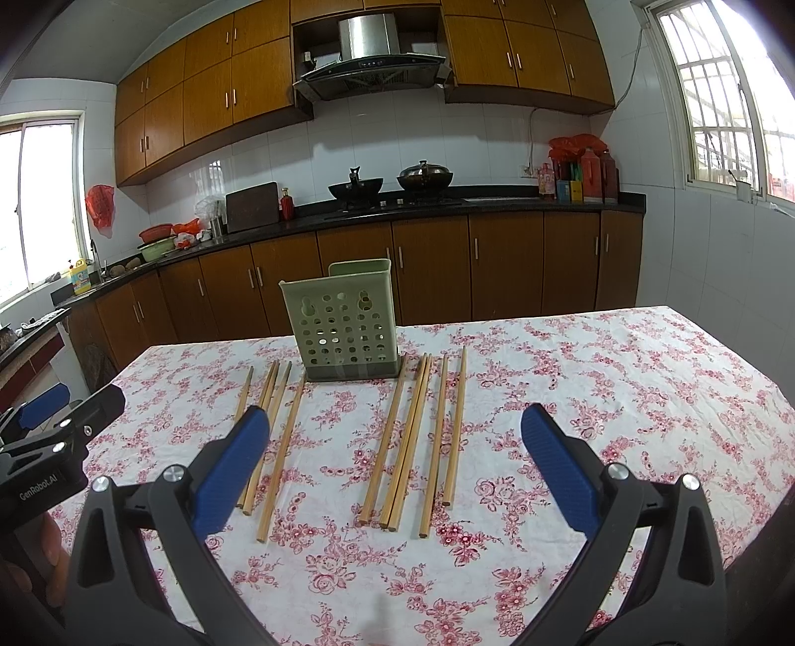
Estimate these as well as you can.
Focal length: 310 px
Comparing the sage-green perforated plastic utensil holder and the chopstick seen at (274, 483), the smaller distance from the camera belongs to the chopstick.
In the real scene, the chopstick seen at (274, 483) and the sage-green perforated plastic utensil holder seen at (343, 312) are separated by 0.207 m, point to point.
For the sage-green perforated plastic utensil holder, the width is 0.130 m.
